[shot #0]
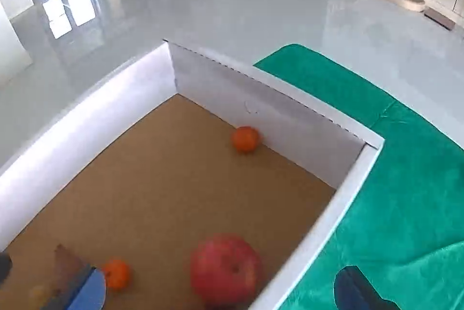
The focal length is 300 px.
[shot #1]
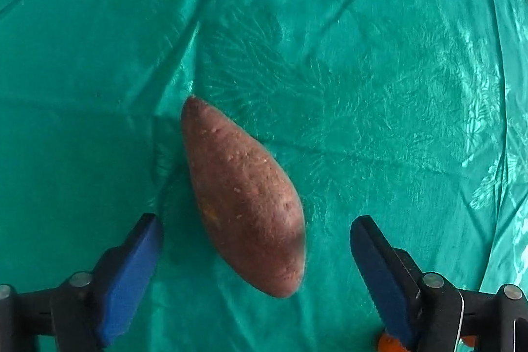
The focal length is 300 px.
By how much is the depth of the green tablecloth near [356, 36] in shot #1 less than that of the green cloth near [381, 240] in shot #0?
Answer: 14.1cm
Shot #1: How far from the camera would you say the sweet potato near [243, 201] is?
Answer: Approx. 10.1cm
